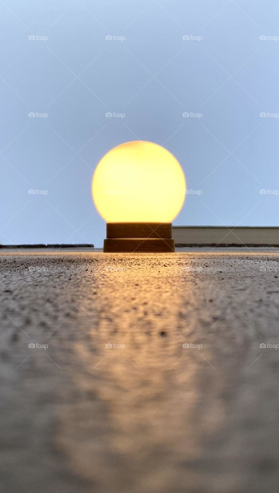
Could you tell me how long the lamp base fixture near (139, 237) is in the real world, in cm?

Around 14cm, longest side.

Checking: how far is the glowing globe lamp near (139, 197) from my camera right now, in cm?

Looks like 149cm.

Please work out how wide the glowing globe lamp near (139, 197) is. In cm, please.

20cm, roughly.

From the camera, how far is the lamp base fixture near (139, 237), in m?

About 1.49m.

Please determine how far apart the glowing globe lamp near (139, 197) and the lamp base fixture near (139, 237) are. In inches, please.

Approximately 3in.

